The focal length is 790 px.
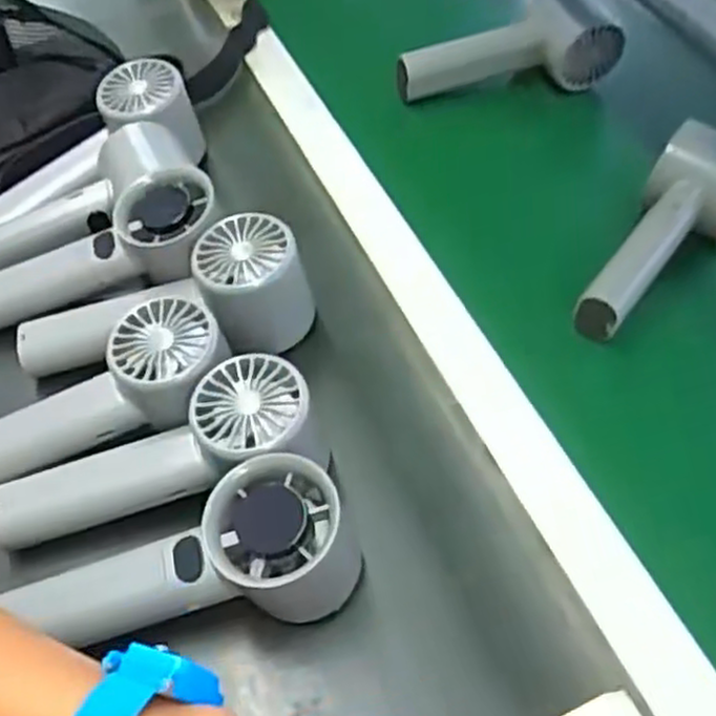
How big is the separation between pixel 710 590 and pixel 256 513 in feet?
2.16

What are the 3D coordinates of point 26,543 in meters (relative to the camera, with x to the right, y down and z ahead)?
(-0.155, 0.087, 0.360)

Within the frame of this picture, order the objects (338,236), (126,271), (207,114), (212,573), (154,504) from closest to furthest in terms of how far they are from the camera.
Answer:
(212,573) < (154,504) < (126,271) < (338,236) < (207,114)

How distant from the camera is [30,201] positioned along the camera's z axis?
473 mm

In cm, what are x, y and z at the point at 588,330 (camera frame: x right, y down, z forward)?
(12.6, -1.5, 44.1)

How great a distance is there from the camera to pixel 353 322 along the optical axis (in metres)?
0.45

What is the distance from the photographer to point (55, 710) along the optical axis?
0.23m

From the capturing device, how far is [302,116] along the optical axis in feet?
1.98

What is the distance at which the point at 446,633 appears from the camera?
345mm

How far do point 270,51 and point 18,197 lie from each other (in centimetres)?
24.7

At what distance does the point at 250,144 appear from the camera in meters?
0.54

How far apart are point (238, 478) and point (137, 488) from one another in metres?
0.06

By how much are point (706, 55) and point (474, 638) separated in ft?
1.77

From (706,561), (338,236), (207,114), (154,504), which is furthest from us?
(706,561)

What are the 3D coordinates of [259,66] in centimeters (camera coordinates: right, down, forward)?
(-7.6, -22.6, 61.4)

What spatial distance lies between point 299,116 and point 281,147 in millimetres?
80

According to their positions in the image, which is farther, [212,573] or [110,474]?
[110,474]

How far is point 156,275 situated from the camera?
0.43 meters

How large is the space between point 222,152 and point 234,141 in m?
0.01

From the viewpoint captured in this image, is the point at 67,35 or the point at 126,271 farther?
the point at 67,35

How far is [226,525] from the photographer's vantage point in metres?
0.33

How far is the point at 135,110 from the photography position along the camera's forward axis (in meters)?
0.48

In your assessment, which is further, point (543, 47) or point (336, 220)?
point (543, 47)
